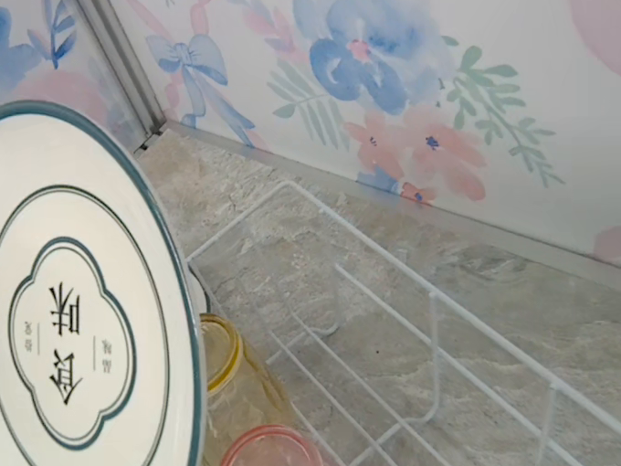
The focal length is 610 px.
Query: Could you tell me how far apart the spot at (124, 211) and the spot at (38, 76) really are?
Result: 62.9 centimetres
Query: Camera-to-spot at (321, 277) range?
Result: 57.3 centimetres
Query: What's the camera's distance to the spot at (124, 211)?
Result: 20.2 centimetres
